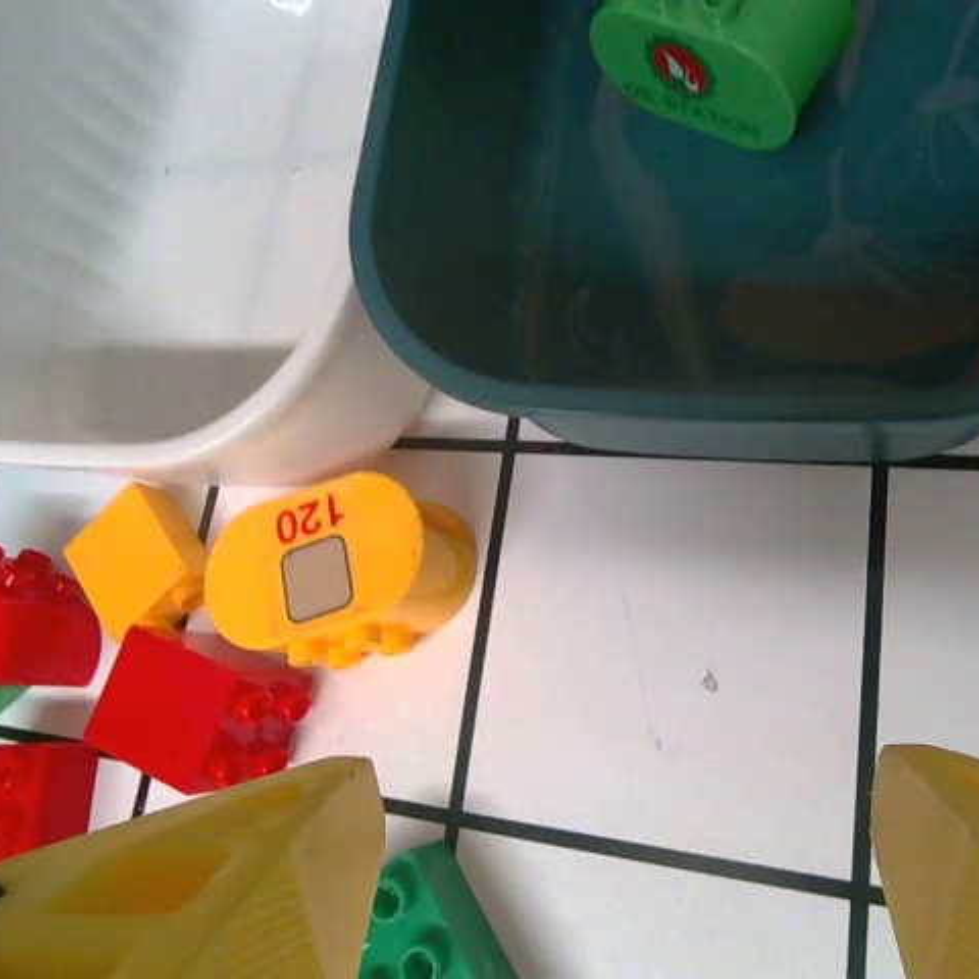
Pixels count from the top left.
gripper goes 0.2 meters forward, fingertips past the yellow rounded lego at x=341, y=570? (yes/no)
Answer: yes
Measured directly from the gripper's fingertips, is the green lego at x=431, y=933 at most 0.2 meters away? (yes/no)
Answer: yes
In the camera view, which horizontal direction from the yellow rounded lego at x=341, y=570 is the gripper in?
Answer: right
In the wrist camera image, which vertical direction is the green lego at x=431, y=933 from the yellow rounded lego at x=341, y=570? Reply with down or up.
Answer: down
